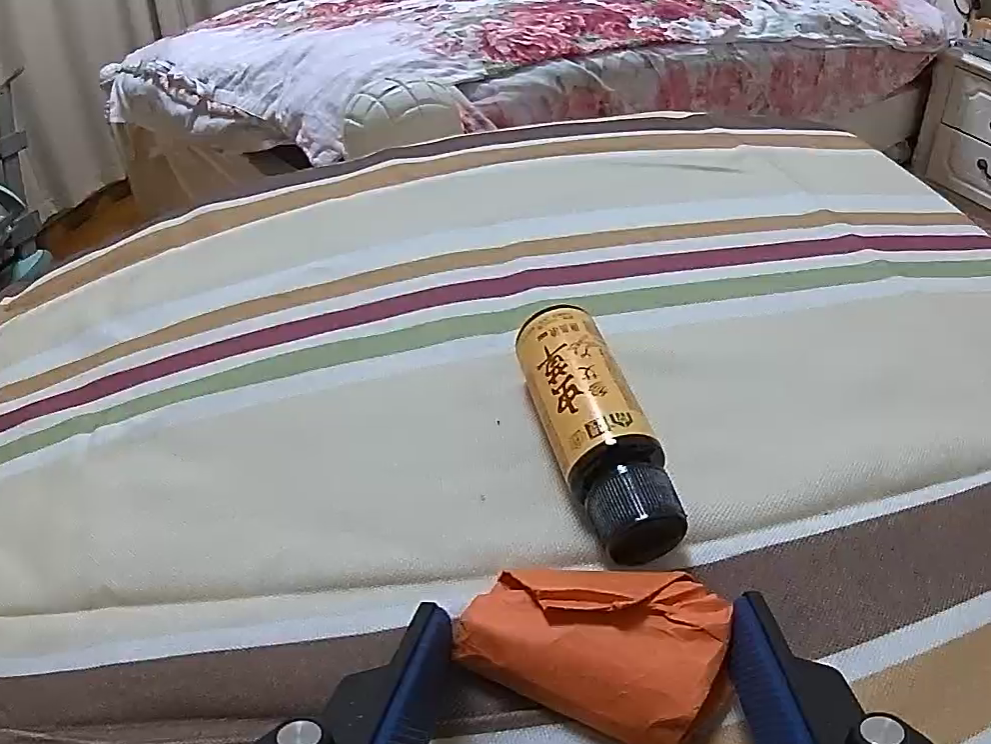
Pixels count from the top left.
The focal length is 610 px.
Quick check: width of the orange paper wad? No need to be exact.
3 cm
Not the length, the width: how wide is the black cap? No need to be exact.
2 cm
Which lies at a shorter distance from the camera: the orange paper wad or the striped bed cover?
The orange paper wad
